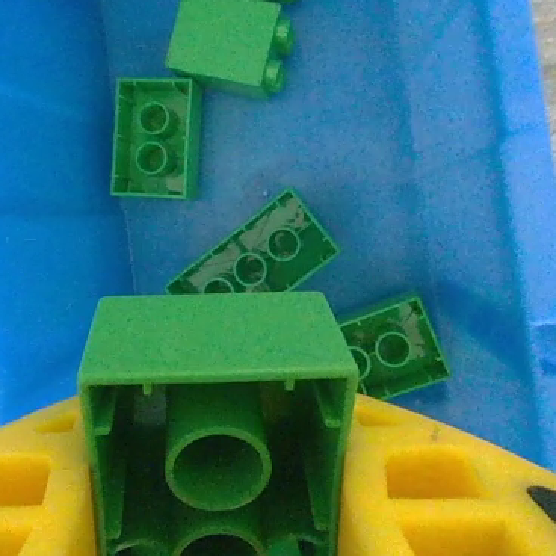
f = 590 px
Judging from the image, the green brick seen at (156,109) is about 4.8 cm long.
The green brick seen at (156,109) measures 3.4 cm across.
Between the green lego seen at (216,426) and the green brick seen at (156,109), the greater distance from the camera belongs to the green brick.
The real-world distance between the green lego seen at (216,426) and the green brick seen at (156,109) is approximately 18.6 cm.
